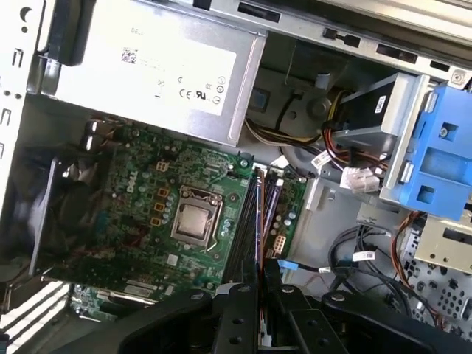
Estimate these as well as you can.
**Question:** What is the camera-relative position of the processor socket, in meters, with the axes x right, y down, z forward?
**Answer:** (-0.044, 0.035, 0.345)

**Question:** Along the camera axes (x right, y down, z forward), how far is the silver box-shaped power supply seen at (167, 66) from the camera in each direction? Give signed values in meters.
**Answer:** (-0.046, -0.076, 0.195)

